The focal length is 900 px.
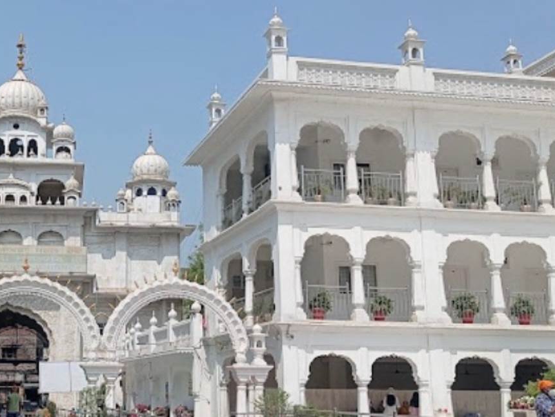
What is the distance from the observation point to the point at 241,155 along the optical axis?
22.8 meters

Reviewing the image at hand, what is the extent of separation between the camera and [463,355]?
2064 cm

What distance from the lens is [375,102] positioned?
2085cm

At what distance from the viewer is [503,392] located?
68.5ft

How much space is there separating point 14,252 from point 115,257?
4579 millimetres

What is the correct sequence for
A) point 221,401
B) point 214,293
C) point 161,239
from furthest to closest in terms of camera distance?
1. point 161,239
2. point 221,401
3. point 214,293

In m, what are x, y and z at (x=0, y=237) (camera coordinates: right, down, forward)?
(-12.17, 1.28, 39.42)

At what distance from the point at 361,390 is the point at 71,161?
2721cm

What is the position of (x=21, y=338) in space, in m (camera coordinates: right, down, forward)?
(-13.00, 6.59, 45.51)

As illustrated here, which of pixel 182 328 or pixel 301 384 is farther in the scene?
pixel 182 328

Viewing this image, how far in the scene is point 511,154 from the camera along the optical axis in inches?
951

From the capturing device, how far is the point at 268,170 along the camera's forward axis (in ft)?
81.6

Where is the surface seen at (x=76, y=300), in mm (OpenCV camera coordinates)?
(-3989, 1818, 17780)

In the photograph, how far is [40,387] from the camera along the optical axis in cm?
1982

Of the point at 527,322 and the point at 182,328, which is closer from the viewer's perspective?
the point at 527,322

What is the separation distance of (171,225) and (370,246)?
66.6ft

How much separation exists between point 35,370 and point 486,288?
32.6 metres

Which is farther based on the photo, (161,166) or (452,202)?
(161,166)

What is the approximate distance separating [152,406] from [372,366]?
1010cm

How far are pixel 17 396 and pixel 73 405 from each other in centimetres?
1572

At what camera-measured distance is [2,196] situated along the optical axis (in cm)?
3989

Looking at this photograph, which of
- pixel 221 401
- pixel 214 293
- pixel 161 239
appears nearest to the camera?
pixel 214 293

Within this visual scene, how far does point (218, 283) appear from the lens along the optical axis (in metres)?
25.0
